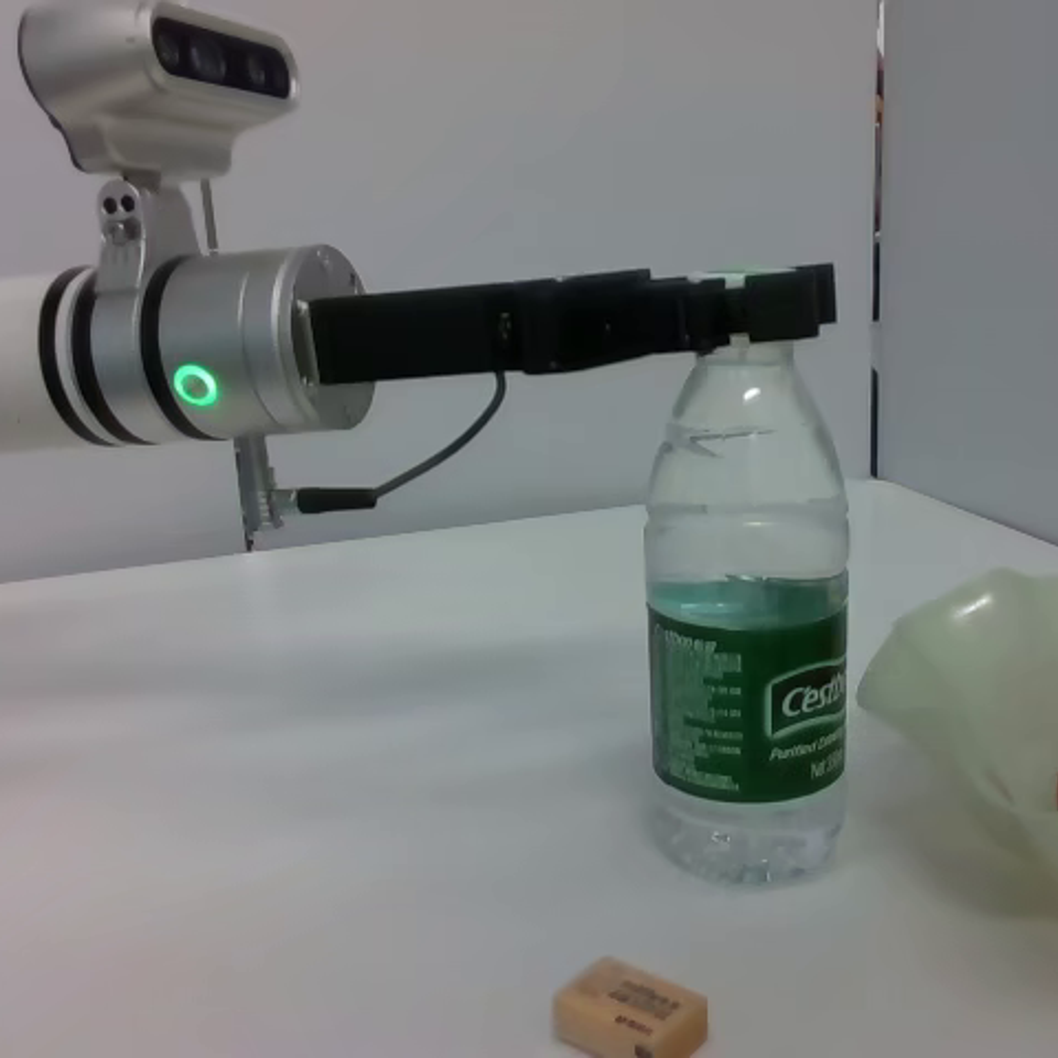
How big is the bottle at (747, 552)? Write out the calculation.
Actual size ≈ 15.8 cm
Opposite edges: (747, 344), (747, 884)
Apparent size = 884 − 344 = 540 px
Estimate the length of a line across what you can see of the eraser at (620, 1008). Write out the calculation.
Actual size ≈ 3.7 cm
Opposite edges: (554, 1008), (706, 1008)
Apparent size = 706 − 554 = 152 px
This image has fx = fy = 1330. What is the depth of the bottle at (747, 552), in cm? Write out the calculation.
Depth = focal length × actual size ÷ apparent size = 1330 × 15.8 ÷ 540 = 38.9 cm
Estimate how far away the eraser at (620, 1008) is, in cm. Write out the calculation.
Depth = focal length × actual size ÷ apparent size = 1330 × 3.7 ÷ 152 = 32.4 cm
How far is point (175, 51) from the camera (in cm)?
37.1
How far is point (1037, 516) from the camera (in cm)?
74.8
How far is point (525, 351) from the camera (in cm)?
36.7
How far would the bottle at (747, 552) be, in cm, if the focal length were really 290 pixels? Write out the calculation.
Depth = focal length × actual size ÷ apparent size = 290 × 15.8 ÷ 540 = 8.5 cm
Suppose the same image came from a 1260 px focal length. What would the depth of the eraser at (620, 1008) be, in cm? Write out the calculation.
Depth = focal length × actual size ÷ apparent size = 1260 × 3.7 ÷ 152 = 30.7 cm
